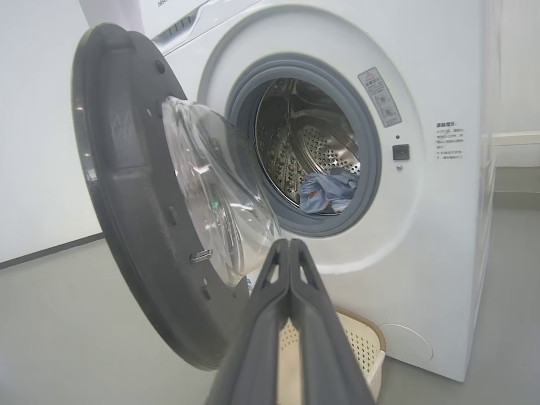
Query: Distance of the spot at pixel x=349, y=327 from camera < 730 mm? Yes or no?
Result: yes
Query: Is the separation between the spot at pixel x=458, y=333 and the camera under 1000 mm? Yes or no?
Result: yes
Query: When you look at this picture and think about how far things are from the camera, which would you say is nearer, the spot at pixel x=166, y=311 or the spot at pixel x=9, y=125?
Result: the spot at pixel x=166, y=311
